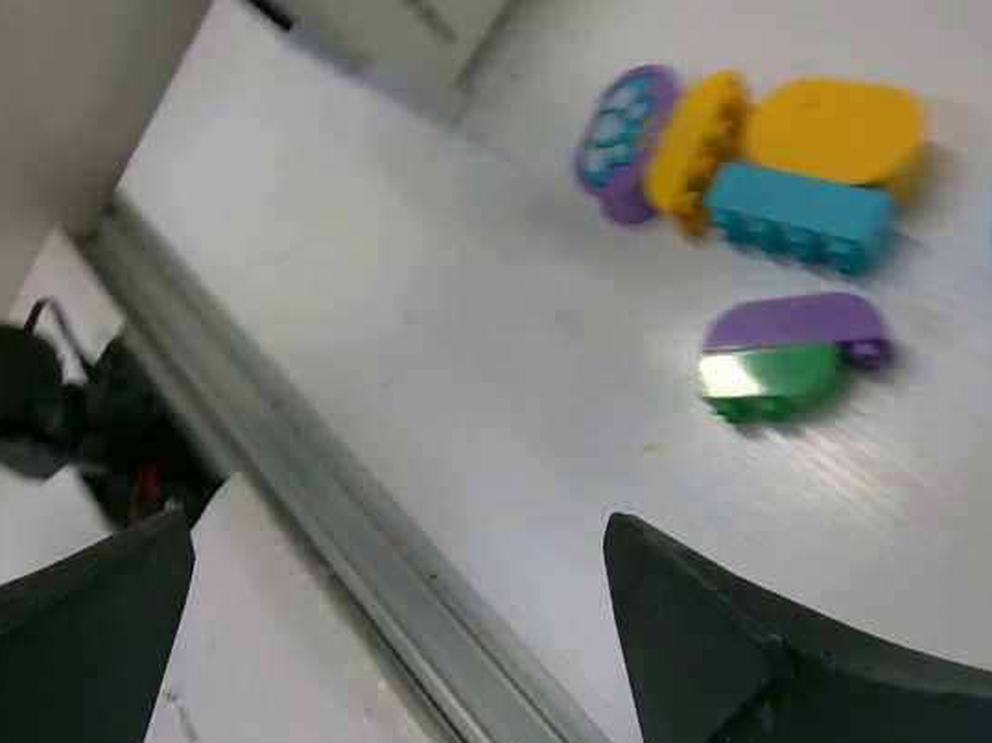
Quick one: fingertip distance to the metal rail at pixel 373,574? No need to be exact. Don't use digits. Twenty-six centimetres
